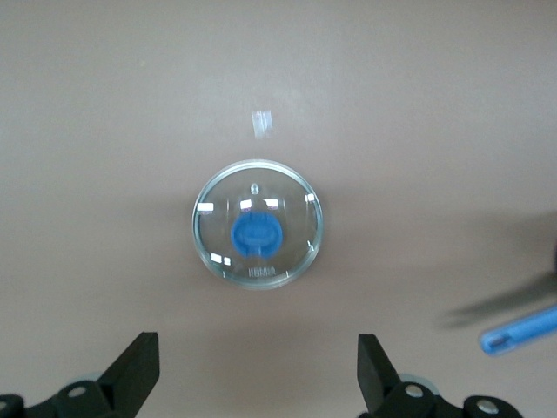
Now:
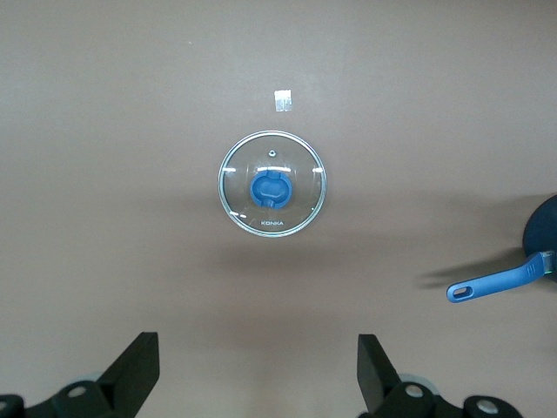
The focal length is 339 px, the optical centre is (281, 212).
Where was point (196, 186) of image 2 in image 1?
[166, 235]
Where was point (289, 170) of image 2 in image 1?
[276, 207]
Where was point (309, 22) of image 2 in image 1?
[286, 28]
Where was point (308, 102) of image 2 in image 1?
[293, 123]
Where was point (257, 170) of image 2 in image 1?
[237, 211]
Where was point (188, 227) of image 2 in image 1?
[161, 284]
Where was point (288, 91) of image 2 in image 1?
[268, 113]
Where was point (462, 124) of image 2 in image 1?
[477, 135]
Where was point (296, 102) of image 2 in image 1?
[278, 124]
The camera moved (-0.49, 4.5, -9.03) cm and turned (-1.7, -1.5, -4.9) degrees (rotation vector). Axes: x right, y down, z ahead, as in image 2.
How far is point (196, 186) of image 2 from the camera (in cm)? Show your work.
Match in image 1: (166, 235)
Lens distortion: small
With the camera's turn undone = (166, 235) rotated by (1.7, 1.5, 4.9) degrees = (175, 215)
Parallax in y = 215 − 186 = 29 px
Pixels from centre = 215 − 212 = 3 px
Depth = (focal length × move down − pixels from centre × move ahead) ÷ parallax = (339 × 4.5 − 3 × (-9.03)) ÷ 29 = (1525.5 − (-27.09)) ÷ 29 = 1552.59 ÷ 29 = 53.5 cm
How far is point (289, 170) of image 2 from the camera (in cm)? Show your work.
Match in image 1: (276, 207)
Lens distortion: small
With the camera's turn undone = (276, 207) rotated by (1.7, 1.5, 4.9) degrees = (286, 197)
Parallax in y = 197 − 170 = 27 px
Pixels from centre = 197 − 212 = -15 px
Depth = (focal length × move down − pixels from centre × move ahead) ÷ parallax = (339 × 4.5 − (-15) × (-9.03)) ÷ 27 = (1525.5 − 135.45) ÷ 27 = 1390.05 ÷ 27 = 51.5 cm
